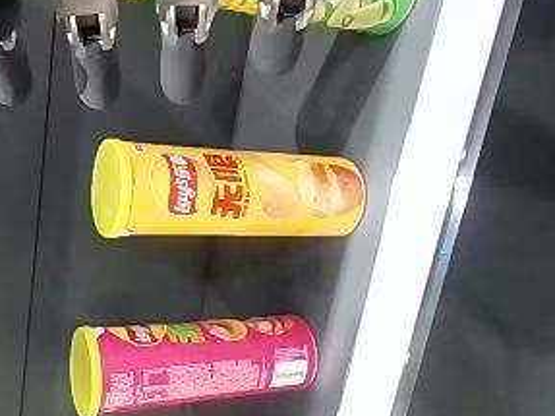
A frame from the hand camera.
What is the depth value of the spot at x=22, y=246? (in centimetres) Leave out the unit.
60.8
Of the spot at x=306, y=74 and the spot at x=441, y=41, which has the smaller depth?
spot at x=441, y=41
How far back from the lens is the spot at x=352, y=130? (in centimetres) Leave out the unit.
49.0
